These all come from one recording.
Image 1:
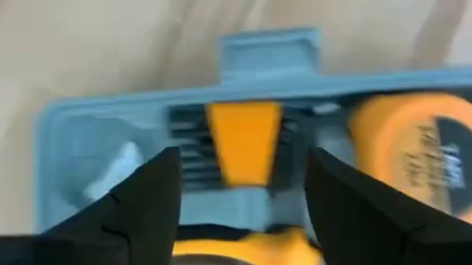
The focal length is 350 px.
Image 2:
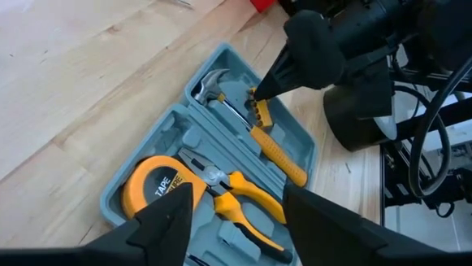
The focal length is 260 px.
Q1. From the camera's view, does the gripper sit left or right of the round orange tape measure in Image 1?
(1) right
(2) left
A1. (2) left

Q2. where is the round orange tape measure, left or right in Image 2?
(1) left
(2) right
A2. (1) left

